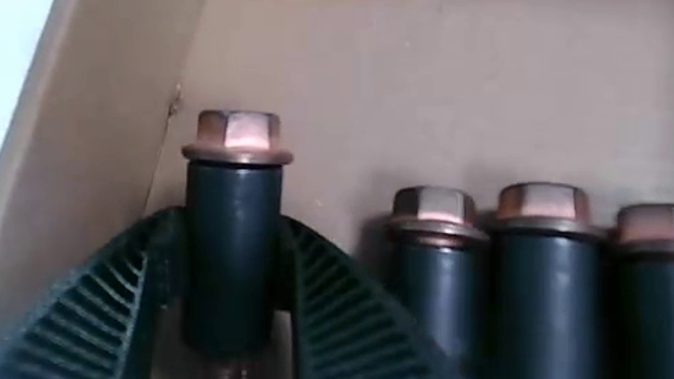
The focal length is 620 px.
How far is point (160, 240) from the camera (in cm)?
12.3
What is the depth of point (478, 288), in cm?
14.1
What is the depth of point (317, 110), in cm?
18.1
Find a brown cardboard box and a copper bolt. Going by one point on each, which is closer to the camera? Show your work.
Brown cardboard box: pixel (448, 57), depth ≈ 17.6 cm
Copper bolt: pixel (233, 137), depth ≈ 13.0 cm
Comparison: 13.0 < 17.6
Answer: copper bolt
